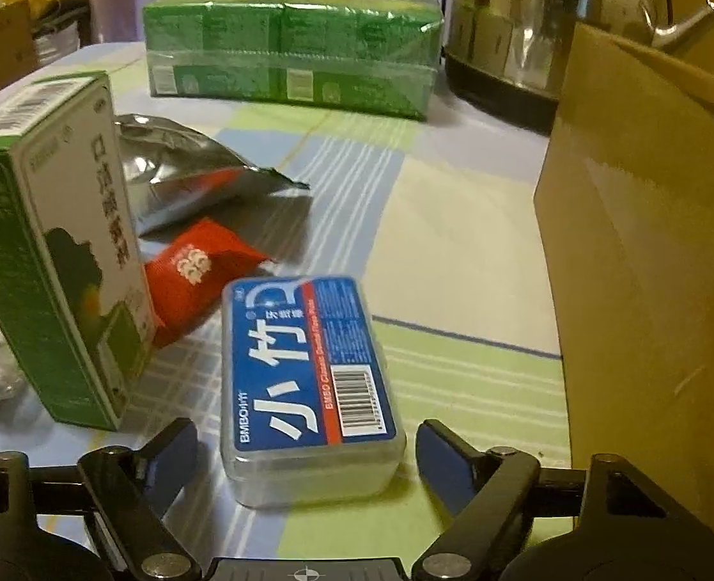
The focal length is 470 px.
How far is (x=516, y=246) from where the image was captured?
10.59 inches

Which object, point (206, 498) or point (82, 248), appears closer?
point (82, 248)

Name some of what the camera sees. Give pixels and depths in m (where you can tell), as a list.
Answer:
- silver foil bag (192,177): 0.209 m
- cardboard container (691,286): 0.105 m
- upright green box (50,260): 0.104 m
- blue-labelled clear plastic case (310,375)
- red sachet (195,269): 0.196 m
- steel kettle (555,23): 0.369 m

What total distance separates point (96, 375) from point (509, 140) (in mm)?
371

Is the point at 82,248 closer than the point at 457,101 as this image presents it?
Yes

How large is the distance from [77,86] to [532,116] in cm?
39.8

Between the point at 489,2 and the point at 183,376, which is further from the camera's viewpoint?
the point at 489,2

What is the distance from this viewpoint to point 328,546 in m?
0.134

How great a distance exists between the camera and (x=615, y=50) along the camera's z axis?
0.168 m

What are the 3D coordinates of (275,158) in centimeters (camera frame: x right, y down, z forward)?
(-5.5, -9.2, 31.9)

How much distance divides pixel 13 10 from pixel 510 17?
1.244 metres

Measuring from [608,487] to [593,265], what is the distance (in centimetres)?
12.4

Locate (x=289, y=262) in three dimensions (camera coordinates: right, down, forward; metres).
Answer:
(-0.033, -0.014, 0.237)

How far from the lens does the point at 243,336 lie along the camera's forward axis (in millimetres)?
157

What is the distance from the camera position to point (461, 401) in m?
0.184

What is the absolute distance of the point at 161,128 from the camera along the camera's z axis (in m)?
0.215

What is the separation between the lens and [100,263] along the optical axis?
0.132 m

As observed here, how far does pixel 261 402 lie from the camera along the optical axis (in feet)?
0.452
